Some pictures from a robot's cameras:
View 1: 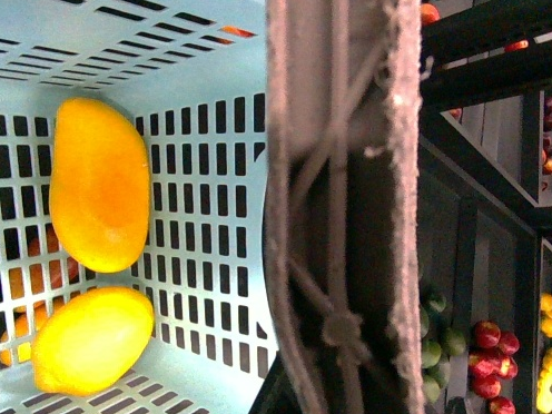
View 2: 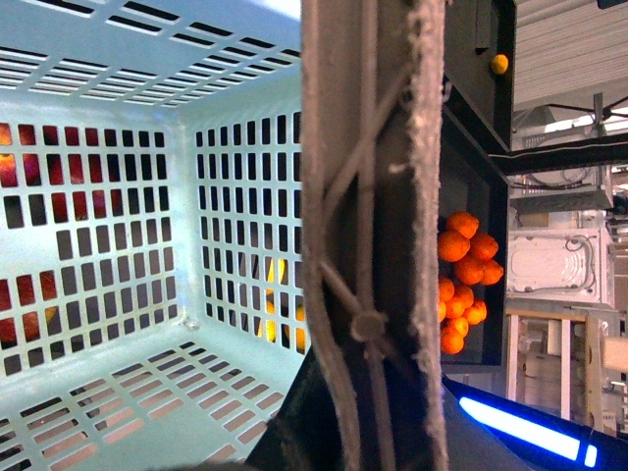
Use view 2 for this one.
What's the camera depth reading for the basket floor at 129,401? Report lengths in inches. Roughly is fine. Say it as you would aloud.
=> eleven inches
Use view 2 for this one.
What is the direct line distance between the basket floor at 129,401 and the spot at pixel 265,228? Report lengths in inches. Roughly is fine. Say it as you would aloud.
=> six inches
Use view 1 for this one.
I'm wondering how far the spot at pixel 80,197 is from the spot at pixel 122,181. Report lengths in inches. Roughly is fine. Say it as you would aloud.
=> one inch
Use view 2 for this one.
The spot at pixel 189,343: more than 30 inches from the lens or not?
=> nope
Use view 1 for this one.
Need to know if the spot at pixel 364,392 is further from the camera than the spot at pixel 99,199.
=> nope
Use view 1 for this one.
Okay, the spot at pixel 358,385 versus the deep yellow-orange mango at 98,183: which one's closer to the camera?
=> the spot at pixel 358,385
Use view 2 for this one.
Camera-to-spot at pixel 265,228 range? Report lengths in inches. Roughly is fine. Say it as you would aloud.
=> twelve inches
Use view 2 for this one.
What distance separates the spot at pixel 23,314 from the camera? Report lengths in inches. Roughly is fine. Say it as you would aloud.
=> eleven inches
